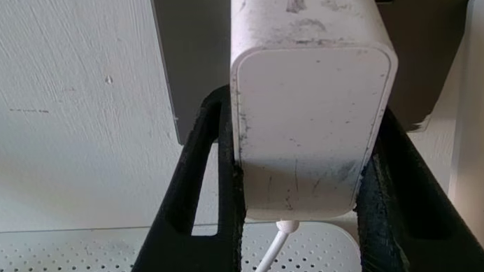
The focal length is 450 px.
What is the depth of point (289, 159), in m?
0.10
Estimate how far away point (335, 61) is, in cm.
8.4
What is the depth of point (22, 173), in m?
0.19
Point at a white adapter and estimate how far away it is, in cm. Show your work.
Location: (314, 58)
Opposite edges: (230, 71), (395, 71)
Size in pixels = 395 - 230 = 165 px
Actual size ~ 3.1 cm
Distance = focal length * actual size / size in pixels = 450 * 3.1 / 165 = 8.5 cm
